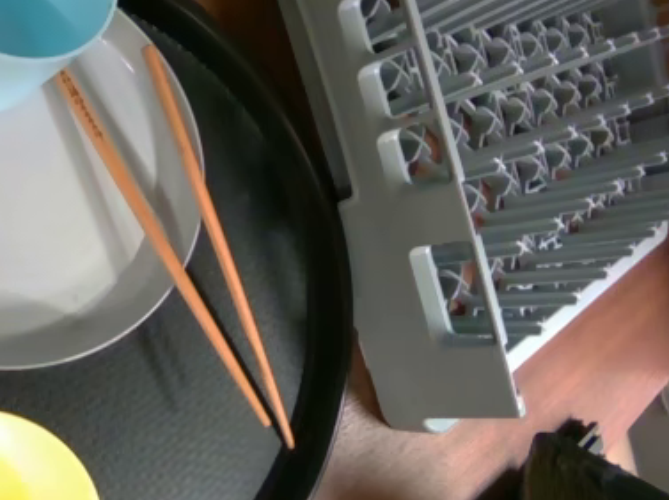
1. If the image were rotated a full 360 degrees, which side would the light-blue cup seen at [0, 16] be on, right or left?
Left.
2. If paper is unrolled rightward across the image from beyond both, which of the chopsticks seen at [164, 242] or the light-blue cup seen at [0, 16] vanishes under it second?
The chopsticks.
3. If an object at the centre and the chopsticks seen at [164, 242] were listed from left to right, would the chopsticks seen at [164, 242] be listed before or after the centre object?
Before.
